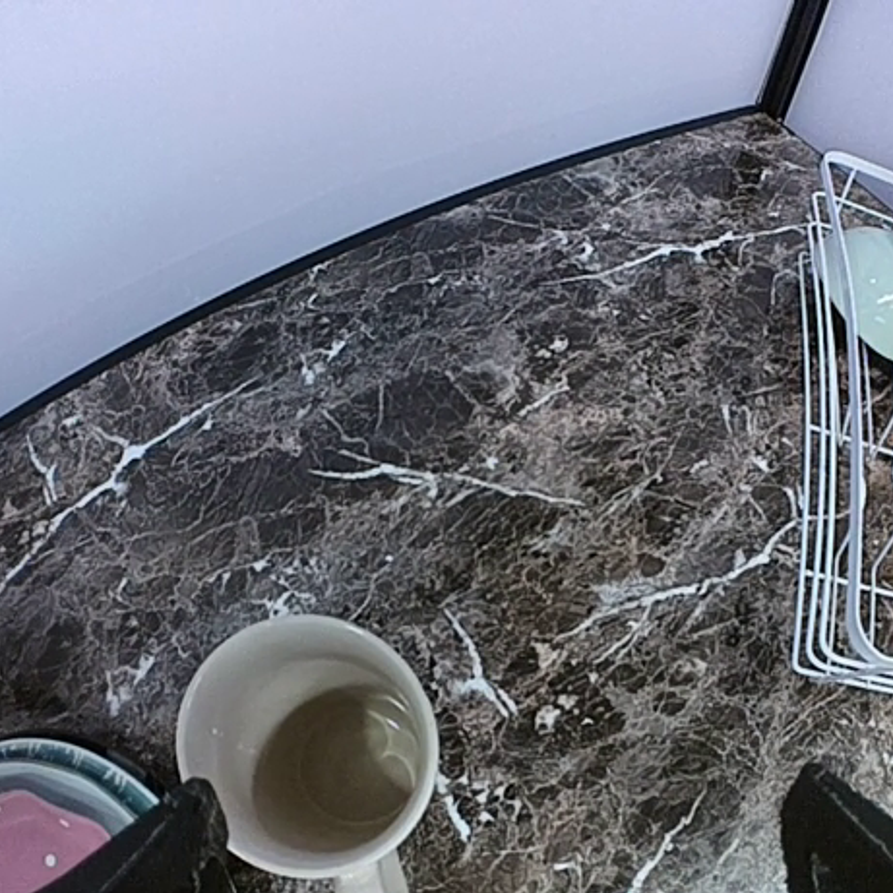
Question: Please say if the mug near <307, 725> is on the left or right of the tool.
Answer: left

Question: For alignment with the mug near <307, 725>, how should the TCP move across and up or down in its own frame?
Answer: left by 9.5 centimetres and down by 15.5 centimetres

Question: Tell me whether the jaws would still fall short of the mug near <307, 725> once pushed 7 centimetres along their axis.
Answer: yes

